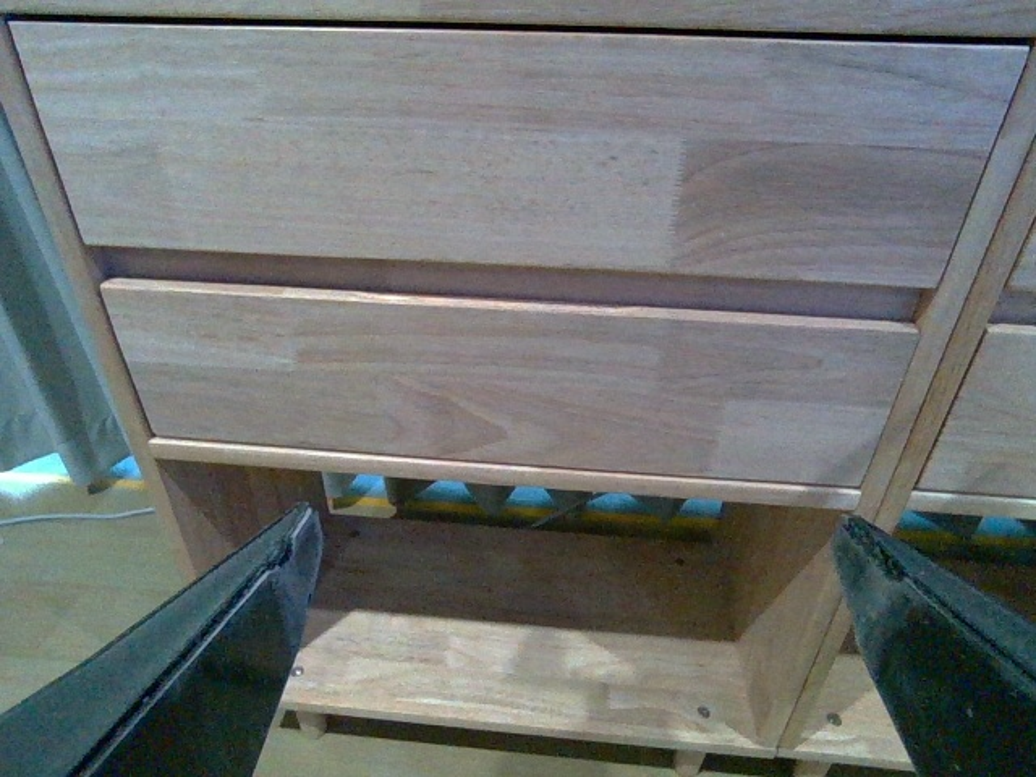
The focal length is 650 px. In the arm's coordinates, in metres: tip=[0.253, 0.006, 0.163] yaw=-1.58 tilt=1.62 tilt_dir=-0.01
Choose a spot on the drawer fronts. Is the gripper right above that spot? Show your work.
Drawer fronts: pixel (486, 381)
Spot straight below the gripper: below the image
Gap right in the image ≈ -0.026 m
Gap up in the image ≈ 0.322 m
Image right, in the arm's axes = (cos(yaw), sin(yaw)) = (cos(-1.58), sin(-1.58)) = (-0.009, -1.000)
Image up, in the arm's axes = (-sin(yaw), cos(yaw)) = (1.000, -0.009)
Move = gap right * image right + gap up * image up = -0.026 * (-0.009, -1.000) + 0.322 * (1.000, -0.009) = (0.322, 0.023) m
Target = tip + move = (0.253, 0.006) + (0.322, 0.023) = (0.575, 0.029) m
Distance to move = sqrt(0.322^2 + 0.023^2) = 0.323 m
Lined up (within 0.02 m)? 0.323 >= 0.02, so no
